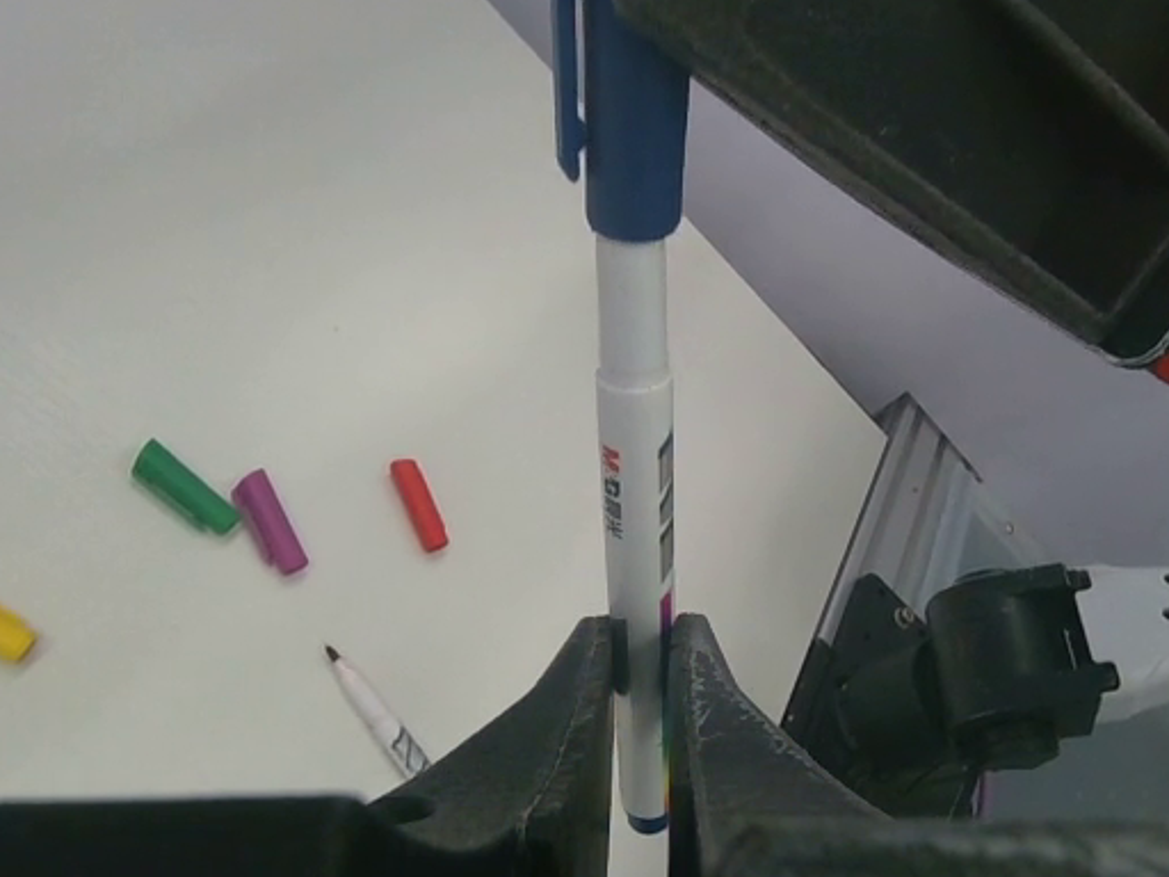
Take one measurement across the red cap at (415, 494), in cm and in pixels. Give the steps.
Real size ≈ 4.2 cm
Edges: (401, 460), (438, 548)
Size in the image = √((438 − 401)² + (548 − 460)²) = 95 px
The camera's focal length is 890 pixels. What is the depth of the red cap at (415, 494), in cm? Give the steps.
Depth = focal length × real size / size in the image = 890 × 4.2 / 95 = 39.3 cm
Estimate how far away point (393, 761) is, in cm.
33.7
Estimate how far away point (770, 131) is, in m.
0.095
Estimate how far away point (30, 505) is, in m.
0.296
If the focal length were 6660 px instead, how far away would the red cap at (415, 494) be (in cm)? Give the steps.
Depth = focal length × real size / size in the image = 6660 × 4.2 / 95 = 294.4 cm
